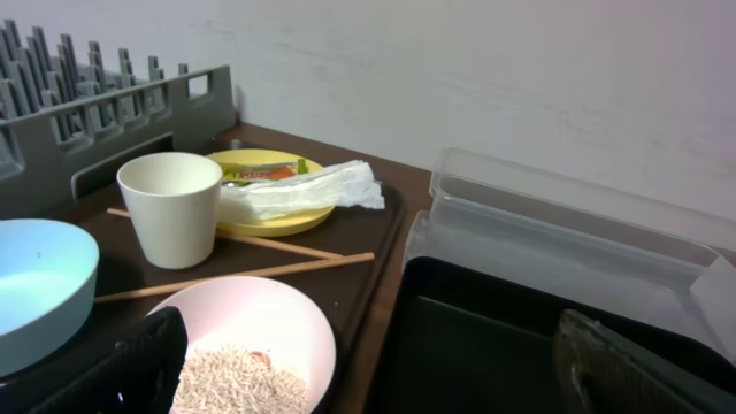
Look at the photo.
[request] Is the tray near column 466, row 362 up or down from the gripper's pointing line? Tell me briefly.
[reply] It's down.
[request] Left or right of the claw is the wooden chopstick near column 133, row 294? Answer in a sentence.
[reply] In this image, the wooden chopstick near column 133, row 294 sits on the gripper's left.
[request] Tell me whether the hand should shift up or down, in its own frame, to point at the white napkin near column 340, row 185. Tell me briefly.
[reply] You'd move down.
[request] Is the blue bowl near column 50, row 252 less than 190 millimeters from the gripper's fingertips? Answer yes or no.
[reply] No
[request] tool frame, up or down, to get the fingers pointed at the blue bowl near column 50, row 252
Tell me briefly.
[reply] Shift down.
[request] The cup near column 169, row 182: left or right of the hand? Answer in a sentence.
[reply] The cup near column 169, row 182 is positioned to the gripper's left.
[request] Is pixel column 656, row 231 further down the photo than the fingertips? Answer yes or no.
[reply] No.
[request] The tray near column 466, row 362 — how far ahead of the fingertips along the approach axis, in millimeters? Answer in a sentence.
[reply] Ignoring sideways offset, the tray near column 466, row 362 is ahead of the fingertips along the gripper's axis by 148 millimeters.
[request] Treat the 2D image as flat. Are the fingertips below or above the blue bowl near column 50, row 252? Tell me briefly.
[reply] The fingertips appear below the blue bowl near column 50, row 252 in the 2D image.
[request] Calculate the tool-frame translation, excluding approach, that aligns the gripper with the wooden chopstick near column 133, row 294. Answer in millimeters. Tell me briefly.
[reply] Shift 183 millimeters left and 115 millimeters down.
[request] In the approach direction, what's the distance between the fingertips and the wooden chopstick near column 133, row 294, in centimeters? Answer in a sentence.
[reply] For the fingertips to be even with the wooden chopstick near column 133, row 294, the arm must advance 16.4 centimeters.
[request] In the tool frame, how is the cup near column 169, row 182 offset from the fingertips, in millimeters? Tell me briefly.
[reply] You'd move 175 millimeters left, 47 millimeters down and 235 millimeters forward.
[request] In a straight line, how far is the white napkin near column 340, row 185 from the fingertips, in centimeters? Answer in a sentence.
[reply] The gap between the jaw tips and the white napkin near column 340, row 185 is about 36.0 centimeters.
